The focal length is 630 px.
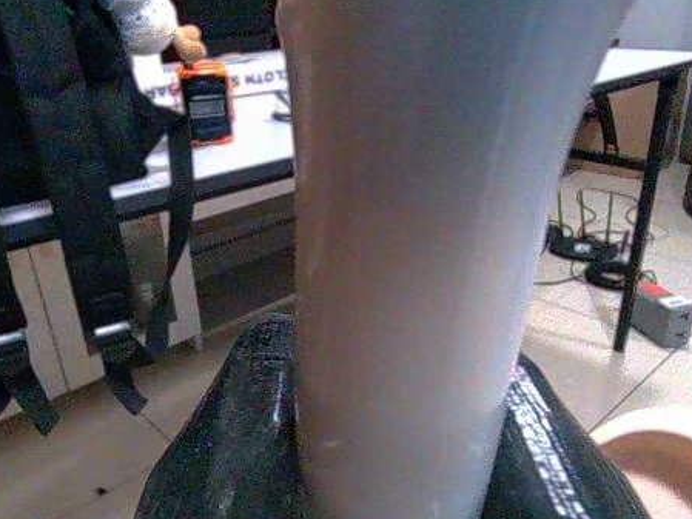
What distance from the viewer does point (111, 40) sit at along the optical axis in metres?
0.502

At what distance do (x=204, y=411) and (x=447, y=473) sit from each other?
0.026 meters

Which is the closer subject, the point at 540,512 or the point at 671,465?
the point at 540,512

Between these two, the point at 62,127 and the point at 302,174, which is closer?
the point at 302,174

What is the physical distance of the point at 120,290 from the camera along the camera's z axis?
1.459ft

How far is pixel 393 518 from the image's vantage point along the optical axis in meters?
0.062

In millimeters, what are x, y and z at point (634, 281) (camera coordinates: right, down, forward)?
(596, 46, 1331)

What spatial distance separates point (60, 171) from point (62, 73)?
6.2 centimetres

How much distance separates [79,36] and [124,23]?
0.328 feet

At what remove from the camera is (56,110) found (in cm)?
39.7

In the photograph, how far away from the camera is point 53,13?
386mm

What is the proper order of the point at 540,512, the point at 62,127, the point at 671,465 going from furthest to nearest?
the point at 671,465 → the point at 62,127 → the point at 540,512

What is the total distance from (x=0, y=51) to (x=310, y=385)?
43.2 cm

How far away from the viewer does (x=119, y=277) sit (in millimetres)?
442

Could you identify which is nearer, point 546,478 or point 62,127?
point 546,478

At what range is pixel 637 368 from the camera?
4.384 feet

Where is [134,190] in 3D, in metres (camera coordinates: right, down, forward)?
(-0.181, -0.059, 0.532)

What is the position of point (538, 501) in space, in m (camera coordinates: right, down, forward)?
(0.018, 0.022, 0.057)

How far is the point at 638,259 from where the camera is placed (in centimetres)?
131.6

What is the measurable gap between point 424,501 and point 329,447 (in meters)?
0.011

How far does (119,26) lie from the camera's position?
551mm

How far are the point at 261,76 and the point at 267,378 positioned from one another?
3.199ft

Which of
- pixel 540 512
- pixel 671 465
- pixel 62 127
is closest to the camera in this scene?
pixel 540 512
